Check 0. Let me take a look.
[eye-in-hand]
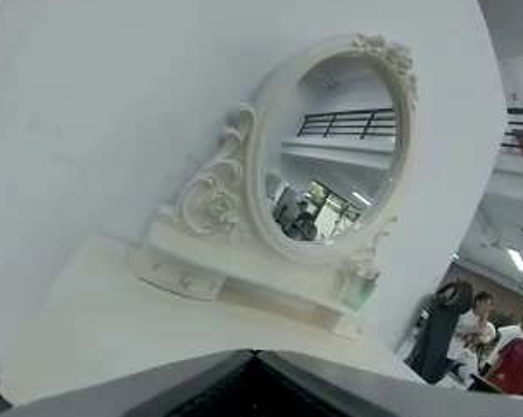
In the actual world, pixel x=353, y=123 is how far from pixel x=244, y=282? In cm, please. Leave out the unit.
54.1
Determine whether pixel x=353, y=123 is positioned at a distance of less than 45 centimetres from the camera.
No
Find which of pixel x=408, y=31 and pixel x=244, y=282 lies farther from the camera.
pixel x=408, y=31
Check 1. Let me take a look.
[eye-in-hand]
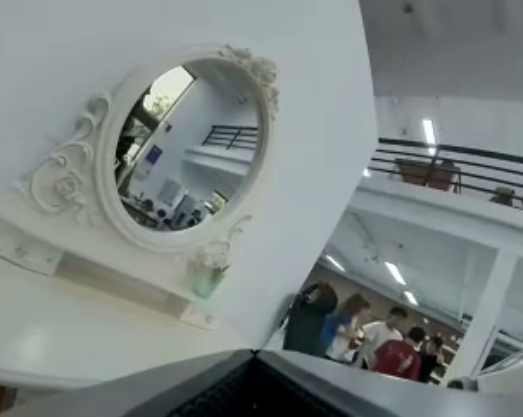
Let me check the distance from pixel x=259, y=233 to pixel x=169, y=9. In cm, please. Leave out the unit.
79.7
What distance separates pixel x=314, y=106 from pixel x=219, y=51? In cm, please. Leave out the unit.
48.4
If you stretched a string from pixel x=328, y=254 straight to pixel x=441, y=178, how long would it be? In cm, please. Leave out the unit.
304.7
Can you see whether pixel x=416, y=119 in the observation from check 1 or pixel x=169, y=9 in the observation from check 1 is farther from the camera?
pixel x=416, y=119 in the observation from check 1
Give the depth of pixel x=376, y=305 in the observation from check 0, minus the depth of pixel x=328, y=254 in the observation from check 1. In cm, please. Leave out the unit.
-460.3
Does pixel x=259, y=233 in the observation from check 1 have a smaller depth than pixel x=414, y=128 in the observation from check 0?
No
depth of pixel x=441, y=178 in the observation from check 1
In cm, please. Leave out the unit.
292.7
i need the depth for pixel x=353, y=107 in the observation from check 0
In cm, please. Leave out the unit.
71.0
